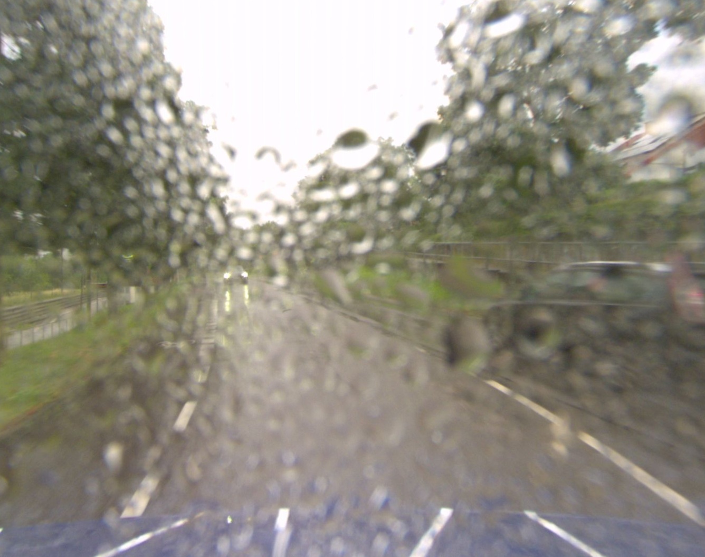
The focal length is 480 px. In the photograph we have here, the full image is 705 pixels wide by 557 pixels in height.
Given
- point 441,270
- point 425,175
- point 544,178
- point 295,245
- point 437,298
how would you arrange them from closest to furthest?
point 437,298, point 544,178, point 441,270, point 425,175, point 295,245

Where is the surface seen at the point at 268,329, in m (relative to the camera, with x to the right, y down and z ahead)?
(-2.10, 1.22, 11.44)

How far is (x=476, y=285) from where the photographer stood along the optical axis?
17.3 meters

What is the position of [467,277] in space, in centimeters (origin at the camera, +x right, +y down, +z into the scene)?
(394, -3, 1804)

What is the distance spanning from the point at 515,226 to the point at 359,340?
12071 mm

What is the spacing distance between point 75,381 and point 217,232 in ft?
95.1

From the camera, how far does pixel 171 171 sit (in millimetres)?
16412

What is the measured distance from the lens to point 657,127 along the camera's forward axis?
45.6 metres

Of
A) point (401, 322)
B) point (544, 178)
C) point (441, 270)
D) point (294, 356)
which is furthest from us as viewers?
point (441, 270)

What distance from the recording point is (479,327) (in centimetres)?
1412

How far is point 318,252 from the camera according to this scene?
3819 cm

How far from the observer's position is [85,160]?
653cm

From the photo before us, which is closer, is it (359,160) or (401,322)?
(401,322)

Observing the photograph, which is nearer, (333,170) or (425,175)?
(425,175)

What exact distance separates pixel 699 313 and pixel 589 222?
1181 centimetres

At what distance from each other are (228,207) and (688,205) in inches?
1061

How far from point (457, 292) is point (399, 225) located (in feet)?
114

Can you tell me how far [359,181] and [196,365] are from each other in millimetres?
43729

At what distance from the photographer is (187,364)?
8.13 m

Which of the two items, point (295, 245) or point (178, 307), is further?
point (295, 245)

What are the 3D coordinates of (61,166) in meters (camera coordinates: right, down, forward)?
(-4.09, -1.56, 6.18)

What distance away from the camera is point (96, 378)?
20.7 feet

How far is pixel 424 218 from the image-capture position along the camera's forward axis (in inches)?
1963
